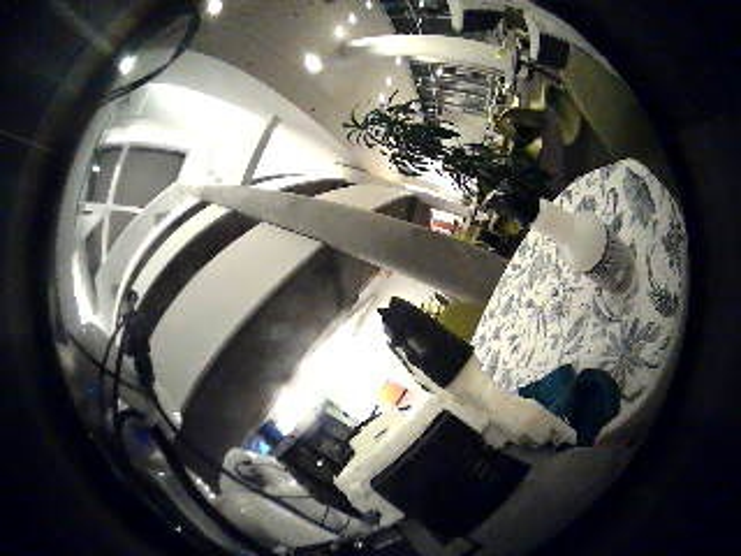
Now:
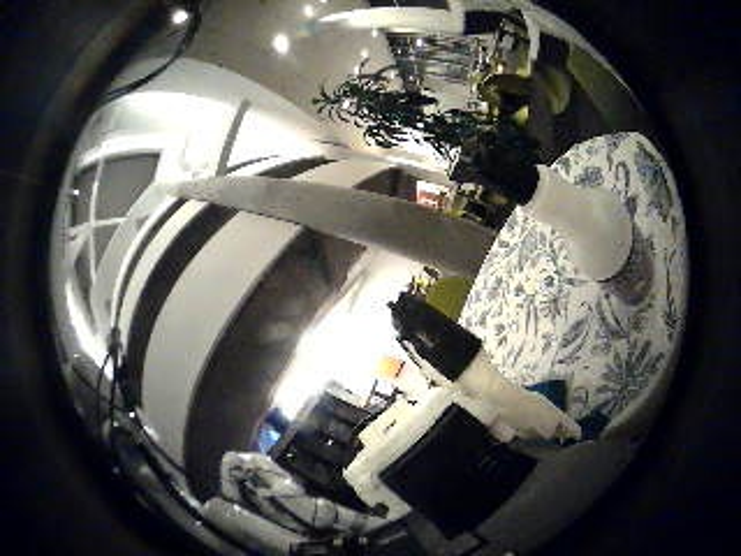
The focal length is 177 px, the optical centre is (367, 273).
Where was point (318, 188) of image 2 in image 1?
[340, 208]
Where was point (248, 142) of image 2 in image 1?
[274, 157]
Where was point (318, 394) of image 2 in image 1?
[314, 413]
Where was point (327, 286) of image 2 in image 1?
[338, 304]
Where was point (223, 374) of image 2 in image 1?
[225, 376]
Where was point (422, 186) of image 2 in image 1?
[436, 215]
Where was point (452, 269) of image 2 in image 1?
[464, 295]
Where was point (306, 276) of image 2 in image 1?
[319, 293]
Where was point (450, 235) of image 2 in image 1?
[463, 261]
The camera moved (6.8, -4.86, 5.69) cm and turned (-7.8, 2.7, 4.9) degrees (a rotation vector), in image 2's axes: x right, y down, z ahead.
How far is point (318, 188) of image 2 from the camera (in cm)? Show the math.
In image 1: (340, 208)
Lens distortion: small
With the camera's turn undone = (340, 208) rotated by (7.8, -2.7, -4.9) degrees = (322, 181)
Disparity in y = 181 − 188 = -7 px, too small to triangulate
Estimated depth ≈ 189.1 cm
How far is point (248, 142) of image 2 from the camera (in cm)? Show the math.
In image 1: (274, 157)
Lens distortion: too large to triangulate
Estimated depth ≈ 286.1 cm
